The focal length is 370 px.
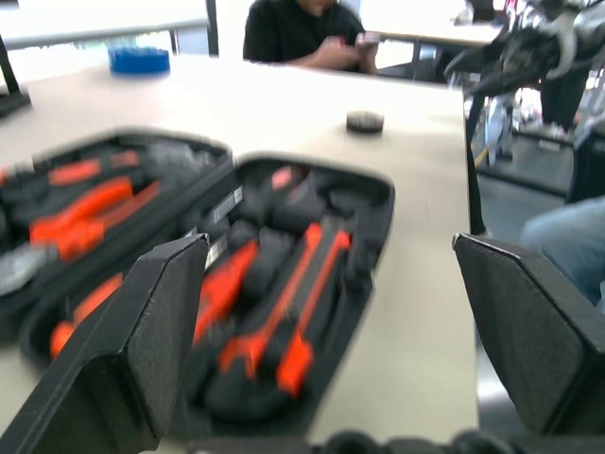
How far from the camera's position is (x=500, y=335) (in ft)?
0.265

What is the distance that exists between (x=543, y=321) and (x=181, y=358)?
72mm

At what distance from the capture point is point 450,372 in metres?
0.190

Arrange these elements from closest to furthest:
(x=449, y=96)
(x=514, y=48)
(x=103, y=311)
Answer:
(x=103, y=311)
(x=514, y=48)
(x=449, y=96)

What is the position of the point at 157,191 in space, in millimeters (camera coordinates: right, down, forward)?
(-107, -29, 279)

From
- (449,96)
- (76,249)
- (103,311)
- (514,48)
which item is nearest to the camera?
(103,311)

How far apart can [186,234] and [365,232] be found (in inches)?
4.64

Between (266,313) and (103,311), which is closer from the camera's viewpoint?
(103,311)

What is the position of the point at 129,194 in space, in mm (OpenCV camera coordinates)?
(-132, -27, 288)

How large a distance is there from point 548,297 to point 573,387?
0.049 ft

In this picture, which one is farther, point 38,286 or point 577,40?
point 577,40

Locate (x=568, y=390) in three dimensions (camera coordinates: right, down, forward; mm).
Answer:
(45, 27, 62)

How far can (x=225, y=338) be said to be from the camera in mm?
181

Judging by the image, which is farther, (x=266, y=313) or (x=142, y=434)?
(x=266, y=313)

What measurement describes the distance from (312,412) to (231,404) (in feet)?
0.113

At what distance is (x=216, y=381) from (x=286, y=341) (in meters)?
0.035

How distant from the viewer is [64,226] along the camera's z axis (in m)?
0.231

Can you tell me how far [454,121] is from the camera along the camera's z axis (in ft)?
1.826

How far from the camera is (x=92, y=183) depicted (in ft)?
0.935

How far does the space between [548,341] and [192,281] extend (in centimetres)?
7.6

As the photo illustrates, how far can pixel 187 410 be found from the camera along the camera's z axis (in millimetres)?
153

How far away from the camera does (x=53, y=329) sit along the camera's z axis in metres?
0.176

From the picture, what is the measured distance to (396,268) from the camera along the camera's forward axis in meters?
0.261
